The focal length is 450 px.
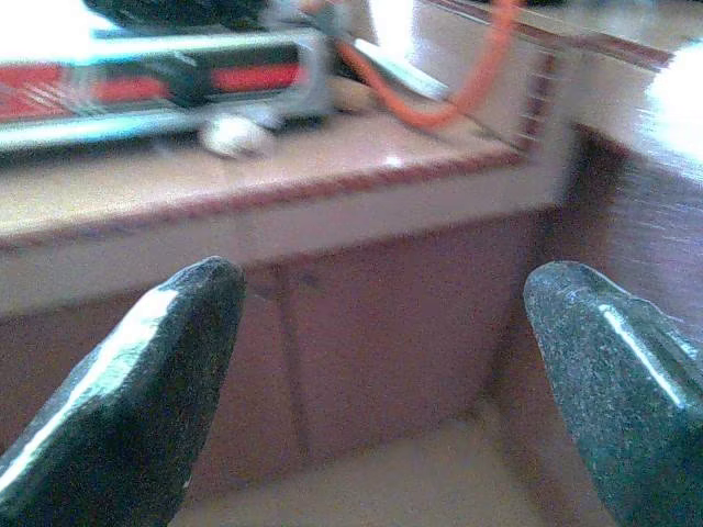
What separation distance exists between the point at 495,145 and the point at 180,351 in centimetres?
44.7

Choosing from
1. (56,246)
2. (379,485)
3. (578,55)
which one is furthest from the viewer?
(379,485)

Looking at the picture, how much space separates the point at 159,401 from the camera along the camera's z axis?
63 mm

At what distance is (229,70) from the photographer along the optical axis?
1.340 ft

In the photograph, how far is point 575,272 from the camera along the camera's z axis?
3.50 inches

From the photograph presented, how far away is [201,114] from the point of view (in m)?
0.414

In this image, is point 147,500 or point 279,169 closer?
point 147,500

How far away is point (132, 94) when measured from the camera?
0.396m

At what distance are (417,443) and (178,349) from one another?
35.50 inches

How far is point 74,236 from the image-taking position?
0.341m

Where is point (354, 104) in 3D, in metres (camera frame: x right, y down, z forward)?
(0.005, -0.172, 0.500)

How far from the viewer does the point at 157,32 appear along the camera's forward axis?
0.423 m

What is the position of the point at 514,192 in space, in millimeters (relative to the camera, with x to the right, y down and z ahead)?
(171, -66, 456)

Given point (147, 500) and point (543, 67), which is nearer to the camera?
point (147, 500)

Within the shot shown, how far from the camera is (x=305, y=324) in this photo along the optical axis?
553 millimetres

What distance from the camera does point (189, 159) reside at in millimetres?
416

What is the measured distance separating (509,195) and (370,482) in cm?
62.6

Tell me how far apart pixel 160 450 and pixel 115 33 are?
0.476 meters

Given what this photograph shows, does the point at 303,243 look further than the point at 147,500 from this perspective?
Yes

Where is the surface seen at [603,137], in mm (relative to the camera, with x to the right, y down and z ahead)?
(236, -110, 408)

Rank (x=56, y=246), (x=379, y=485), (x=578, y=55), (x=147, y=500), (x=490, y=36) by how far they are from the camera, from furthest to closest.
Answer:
(x=379, y=485), (x=490, y=36), (x=578, y=55), (x=56, y=246), (x=147, y=500)

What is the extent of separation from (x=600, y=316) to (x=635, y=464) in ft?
0.073

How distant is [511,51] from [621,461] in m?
0.448
